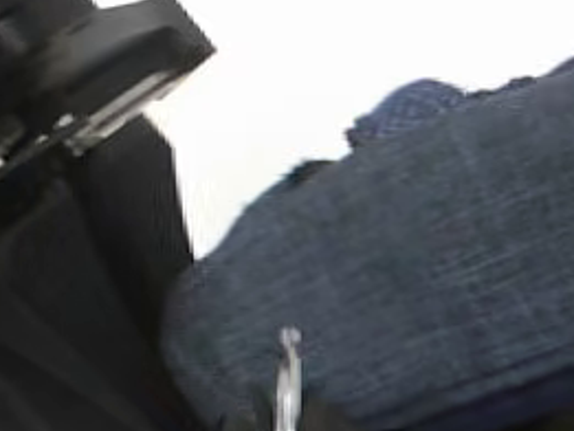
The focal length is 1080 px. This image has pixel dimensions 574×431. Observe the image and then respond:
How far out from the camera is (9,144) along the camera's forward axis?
170 mm

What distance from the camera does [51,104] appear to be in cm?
17.1

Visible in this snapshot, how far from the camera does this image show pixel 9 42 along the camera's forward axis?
0.163 m

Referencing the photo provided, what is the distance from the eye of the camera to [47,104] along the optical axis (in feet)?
0.558

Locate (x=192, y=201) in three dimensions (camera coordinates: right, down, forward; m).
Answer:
(-0.040, -0.006, 0.459)

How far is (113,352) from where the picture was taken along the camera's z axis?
7.10 inches

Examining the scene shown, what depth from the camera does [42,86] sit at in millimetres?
168

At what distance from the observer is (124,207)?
189 millimetres

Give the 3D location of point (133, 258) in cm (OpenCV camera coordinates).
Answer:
(-2.7, 0.7, 18.8)

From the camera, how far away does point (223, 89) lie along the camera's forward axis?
1.652 ft

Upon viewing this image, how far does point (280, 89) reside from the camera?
495 mm
